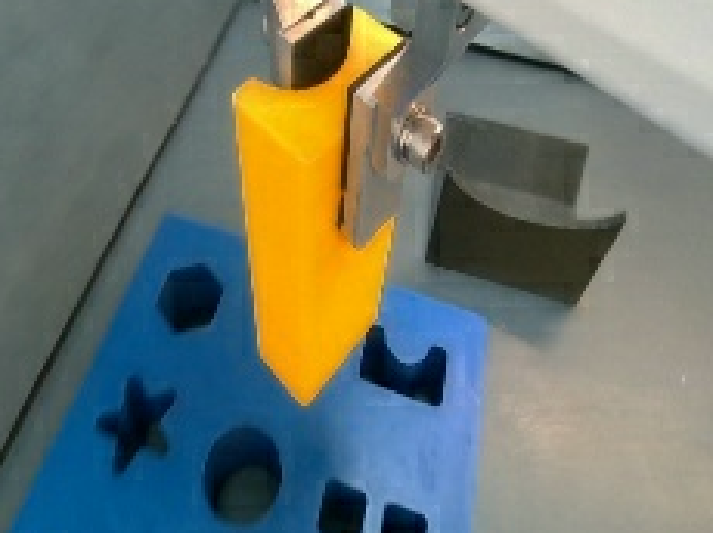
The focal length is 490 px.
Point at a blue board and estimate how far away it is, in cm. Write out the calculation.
Position in the image: (134, 528)
Opposite edges: (53, 446), (473, 479)
Size in pixels = sqrt((473 - 53)^2 + (479 - 446)^2) = 421 px
Actual size ≈ 23.2 cm
Distance = focal length * actual size / size in pixels = 490 * 23.2 / 421 = 27.0 cm
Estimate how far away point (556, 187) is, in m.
0.41
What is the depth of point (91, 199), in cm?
36.4
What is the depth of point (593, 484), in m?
0.31
